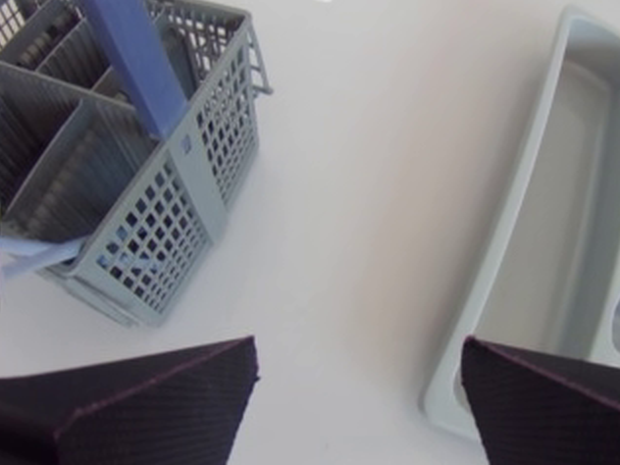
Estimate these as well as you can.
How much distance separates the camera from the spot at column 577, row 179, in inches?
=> 11.9 in
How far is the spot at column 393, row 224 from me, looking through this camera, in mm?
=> 288 mm
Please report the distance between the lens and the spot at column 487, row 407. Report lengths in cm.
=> 9.1 cm
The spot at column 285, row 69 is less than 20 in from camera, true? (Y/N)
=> Y
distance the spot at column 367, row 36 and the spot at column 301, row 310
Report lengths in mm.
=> 243 mm
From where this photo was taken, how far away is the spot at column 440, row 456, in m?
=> 0.229 m
